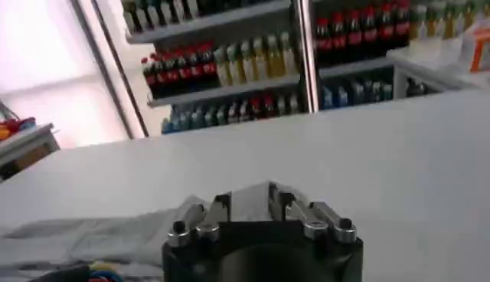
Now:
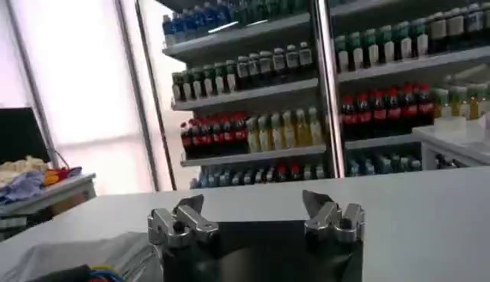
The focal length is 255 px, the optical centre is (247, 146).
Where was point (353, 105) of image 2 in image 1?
[328, 28]
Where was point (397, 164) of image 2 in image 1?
[370, 90]
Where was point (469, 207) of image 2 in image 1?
[442, 135]
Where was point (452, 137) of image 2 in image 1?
[427, 60]
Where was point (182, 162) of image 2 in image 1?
[149, 103]
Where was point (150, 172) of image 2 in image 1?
[117, 114]
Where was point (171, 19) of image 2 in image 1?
out of view
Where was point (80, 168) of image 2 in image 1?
[33, 119]
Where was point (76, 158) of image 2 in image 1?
[29, 106]
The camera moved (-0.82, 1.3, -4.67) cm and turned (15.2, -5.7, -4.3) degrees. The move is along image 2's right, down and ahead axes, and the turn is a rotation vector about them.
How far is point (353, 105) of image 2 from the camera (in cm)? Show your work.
Same point in image 1: (328, 28)
Lens distortion: small
With the camera's turn undone = (328, 28) rotated by (-15.2, 5.7, 4.3) degrees = (355, 107)
Shift in x = 355 - 353 = 2 px, too small to triangulate
Depth ≈ 135.3 cm
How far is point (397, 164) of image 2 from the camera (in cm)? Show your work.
Same point in image 1: (370, 90)
Lens distortion: small
With the camera's turn undone = (370, 90) rotated by (-15.2, 5.7, 4.3) degrees = (402, 168)
Shift in x = 402 - 397 = 5 px, too small to triangulate
Depth ≈ 132.0 cm
